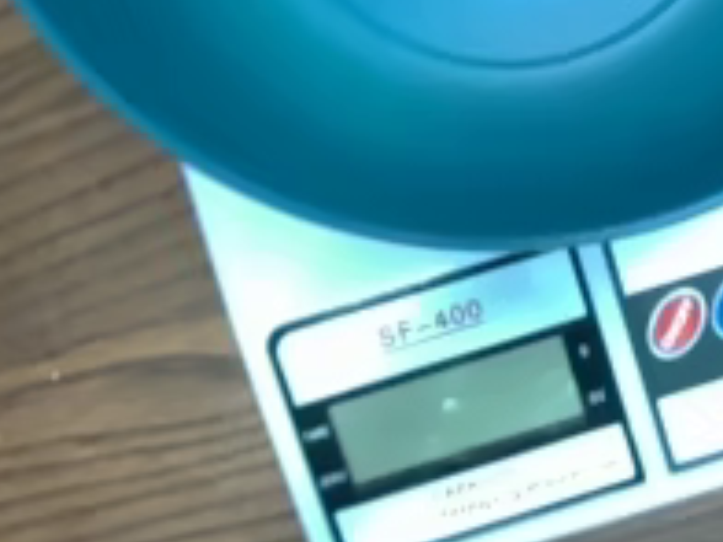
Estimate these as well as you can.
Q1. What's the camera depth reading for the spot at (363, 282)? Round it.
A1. 10 inches

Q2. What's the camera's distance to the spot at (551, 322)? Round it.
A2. 10 inches

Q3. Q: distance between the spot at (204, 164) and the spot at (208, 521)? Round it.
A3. 5 inches

